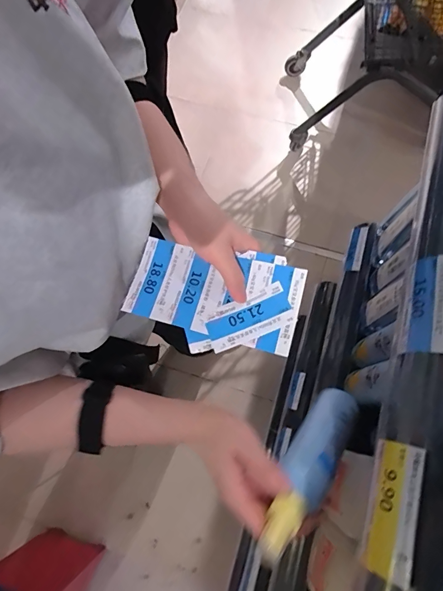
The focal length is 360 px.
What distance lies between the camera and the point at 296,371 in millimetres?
810

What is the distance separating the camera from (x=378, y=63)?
1233 mm

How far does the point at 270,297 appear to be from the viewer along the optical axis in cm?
33.7

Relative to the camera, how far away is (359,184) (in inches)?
62.63

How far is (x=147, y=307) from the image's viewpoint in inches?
13.58

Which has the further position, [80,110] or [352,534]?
[352,534]

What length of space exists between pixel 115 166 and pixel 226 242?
11.0 centimetres

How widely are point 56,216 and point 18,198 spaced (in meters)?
0.028

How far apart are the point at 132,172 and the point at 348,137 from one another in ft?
5.547

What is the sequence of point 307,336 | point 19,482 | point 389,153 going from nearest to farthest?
point 307,336, point 19,482, point 389,153

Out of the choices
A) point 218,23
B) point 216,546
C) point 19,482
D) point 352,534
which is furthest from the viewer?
point 218,23

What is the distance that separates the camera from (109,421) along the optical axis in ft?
1.113

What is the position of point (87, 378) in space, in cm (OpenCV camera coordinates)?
(-13.8, 8.6, 37.4)

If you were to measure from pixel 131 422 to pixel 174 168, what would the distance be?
0.238m

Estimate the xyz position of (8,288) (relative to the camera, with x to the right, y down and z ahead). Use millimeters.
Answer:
(-138, -5, 236)

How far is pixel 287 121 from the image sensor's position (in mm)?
1660

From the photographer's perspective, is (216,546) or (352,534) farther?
(216,546)

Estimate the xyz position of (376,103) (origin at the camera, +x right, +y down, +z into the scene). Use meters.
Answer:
(0.740, -0.915, 1.732)

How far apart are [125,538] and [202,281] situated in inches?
45.73

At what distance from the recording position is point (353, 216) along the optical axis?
1.420 m

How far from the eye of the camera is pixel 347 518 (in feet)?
1.285

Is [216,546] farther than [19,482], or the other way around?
[19,482]

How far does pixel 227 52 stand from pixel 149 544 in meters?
2.142
